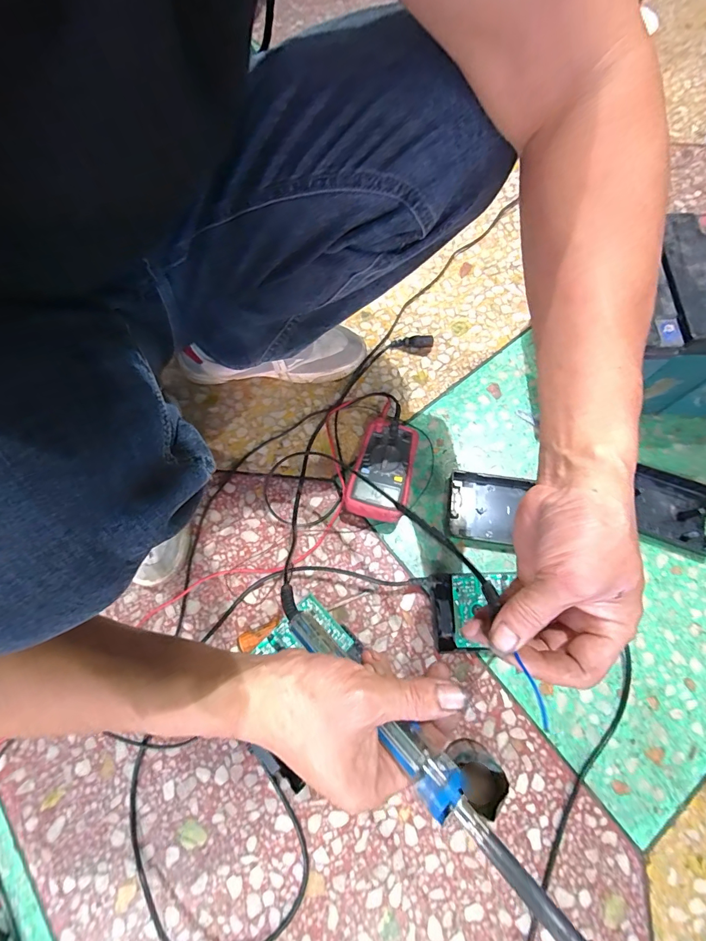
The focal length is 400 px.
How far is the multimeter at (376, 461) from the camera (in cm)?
51.6
